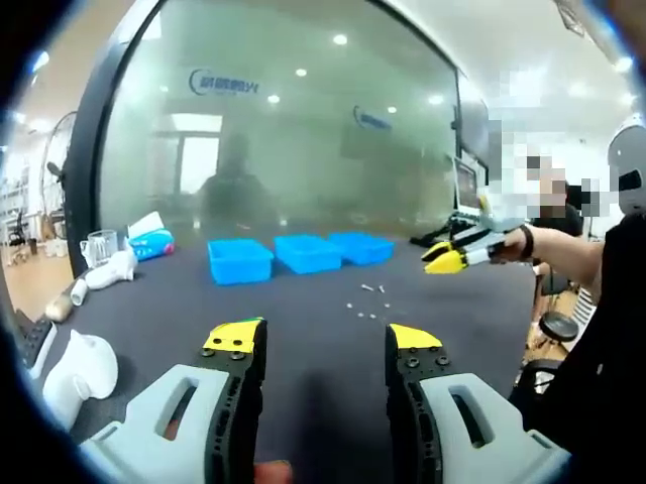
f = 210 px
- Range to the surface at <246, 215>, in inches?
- 25.2 inches.
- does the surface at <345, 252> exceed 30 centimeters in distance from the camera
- Yes.
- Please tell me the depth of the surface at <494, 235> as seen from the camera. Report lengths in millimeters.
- 253 millimeters.
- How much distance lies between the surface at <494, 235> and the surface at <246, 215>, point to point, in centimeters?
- 64.4 centimeters.
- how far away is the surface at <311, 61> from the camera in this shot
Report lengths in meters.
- 0.627 meters.
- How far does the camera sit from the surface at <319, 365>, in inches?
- 7.4 inches.
